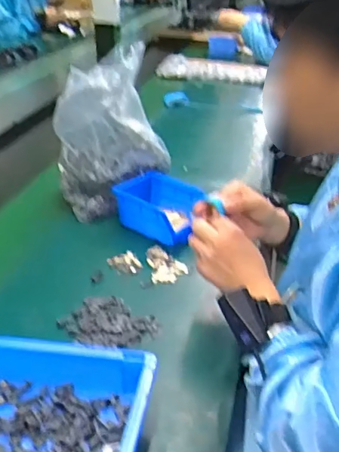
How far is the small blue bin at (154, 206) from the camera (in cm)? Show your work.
Edges: (112, 189), (191, 220)
Physical span ≈ 15.1 cm
Span in pixels = sqrt((191 - 112)^2 + (220 - 189)^2) = 85 px
Focal length ≈ 500 px
Distance = focal length * physical span / span in pixels = 500 * 15.1 / 85 = 88.8 cm
